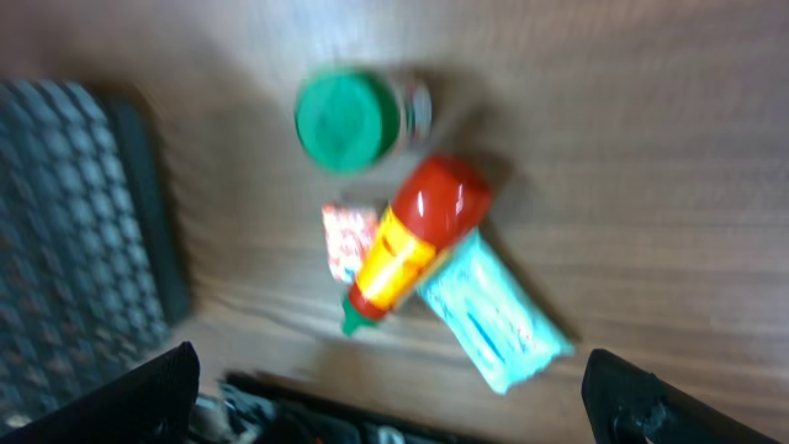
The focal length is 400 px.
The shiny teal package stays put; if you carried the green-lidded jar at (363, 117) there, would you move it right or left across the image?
right

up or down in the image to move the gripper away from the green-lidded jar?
down

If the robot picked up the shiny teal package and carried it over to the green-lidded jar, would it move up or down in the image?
up

